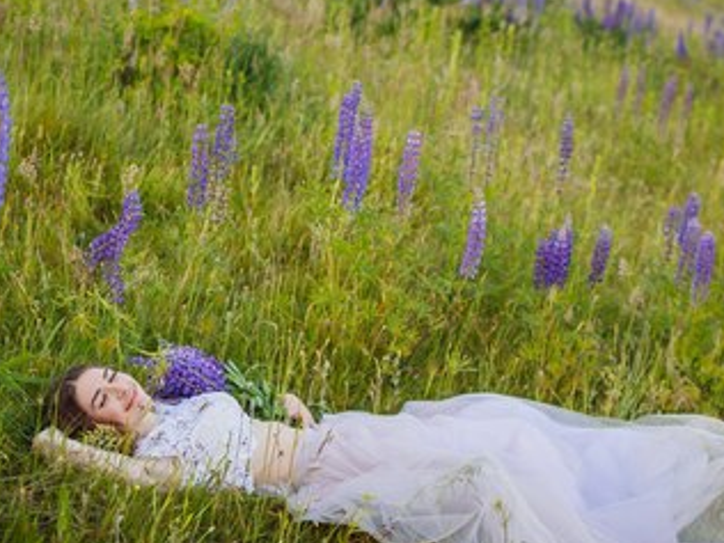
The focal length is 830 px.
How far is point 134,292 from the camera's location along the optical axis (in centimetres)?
282

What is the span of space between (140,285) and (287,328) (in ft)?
1.85

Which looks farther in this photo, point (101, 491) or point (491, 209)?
point (491, 209)

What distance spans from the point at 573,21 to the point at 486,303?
577 cm

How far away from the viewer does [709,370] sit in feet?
11.5

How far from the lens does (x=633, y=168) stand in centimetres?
583

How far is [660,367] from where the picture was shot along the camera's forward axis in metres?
3.60

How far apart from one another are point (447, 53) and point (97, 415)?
4796 mm

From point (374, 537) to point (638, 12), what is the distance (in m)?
8.52

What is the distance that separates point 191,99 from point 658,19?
831 cm

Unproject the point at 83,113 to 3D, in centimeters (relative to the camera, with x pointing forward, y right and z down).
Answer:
(360, -125, -71)

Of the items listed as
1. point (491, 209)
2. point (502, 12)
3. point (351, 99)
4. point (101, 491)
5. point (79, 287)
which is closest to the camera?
point (101, 491)

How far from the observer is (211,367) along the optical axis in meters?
2.81

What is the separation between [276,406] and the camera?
110 inches

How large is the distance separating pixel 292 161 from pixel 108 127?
2.90 ft

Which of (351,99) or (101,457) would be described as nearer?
(101,457)

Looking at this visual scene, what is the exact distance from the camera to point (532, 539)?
230 centimetres

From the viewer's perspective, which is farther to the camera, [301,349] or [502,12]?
[502,12]

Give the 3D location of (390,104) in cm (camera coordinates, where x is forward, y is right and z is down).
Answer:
(486, 16, -99)

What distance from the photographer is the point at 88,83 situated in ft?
13.1

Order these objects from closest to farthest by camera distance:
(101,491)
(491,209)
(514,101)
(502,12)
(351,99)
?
(101,491) → (351,99) → (491,209) → (514,101) → (502,12)

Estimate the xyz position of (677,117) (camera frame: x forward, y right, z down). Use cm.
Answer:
(671, 249, -123)

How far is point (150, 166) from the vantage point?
3628 mm
